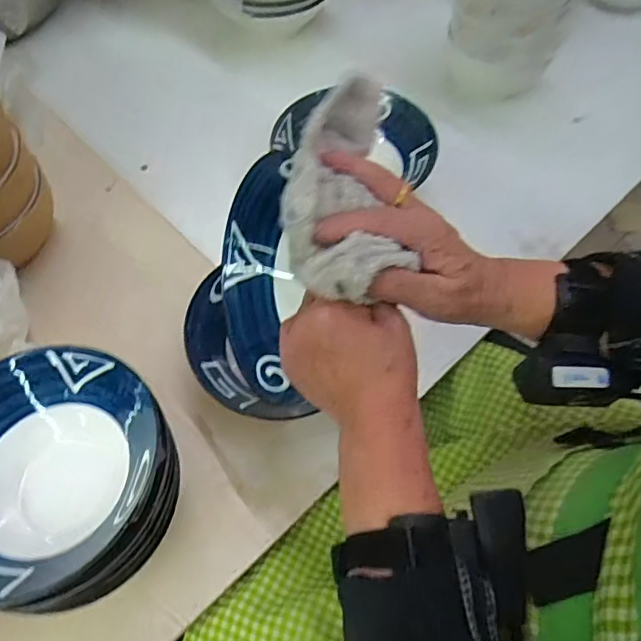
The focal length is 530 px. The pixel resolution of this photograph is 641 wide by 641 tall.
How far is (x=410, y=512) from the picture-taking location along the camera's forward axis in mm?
284

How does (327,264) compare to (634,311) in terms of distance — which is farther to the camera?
(634,311)

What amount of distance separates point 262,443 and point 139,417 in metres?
0.133

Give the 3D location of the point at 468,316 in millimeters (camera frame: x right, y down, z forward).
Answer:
(95, -2, 348)

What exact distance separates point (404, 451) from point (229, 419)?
24.9 cm

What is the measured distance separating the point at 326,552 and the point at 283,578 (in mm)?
48

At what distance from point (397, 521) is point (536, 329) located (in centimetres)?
16.5

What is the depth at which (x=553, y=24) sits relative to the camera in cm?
65.2

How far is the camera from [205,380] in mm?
500

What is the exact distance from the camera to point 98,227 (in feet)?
2.133

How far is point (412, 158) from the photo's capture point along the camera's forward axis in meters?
0.652

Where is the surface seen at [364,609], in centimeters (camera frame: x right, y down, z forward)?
(2.4, 15.8, 28.7)

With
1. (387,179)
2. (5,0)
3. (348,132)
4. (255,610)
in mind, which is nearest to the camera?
(387,179)

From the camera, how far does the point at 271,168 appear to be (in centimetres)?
41.8

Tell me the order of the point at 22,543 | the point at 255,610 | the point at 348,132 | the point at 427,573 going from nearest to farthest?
the point at 427,573, the point at 348,132, the point at 22,543, the point at 255,610

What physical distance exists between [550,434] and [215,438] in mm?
308

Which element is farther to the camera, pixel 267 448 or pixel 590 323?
pixel 267 448

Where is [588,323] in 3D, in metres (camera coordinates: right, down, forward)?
(0.177, 0.002, 0.360)

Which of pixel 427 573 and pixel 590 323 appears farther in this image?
pixel 590 323

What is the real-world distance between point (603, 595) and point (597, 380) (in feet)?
0.497

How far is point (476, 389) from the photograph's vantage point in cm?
57.0

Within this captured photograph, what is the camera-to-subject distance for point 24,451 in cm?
42.2

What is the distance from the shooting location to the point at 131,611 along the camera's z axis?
1.479ft
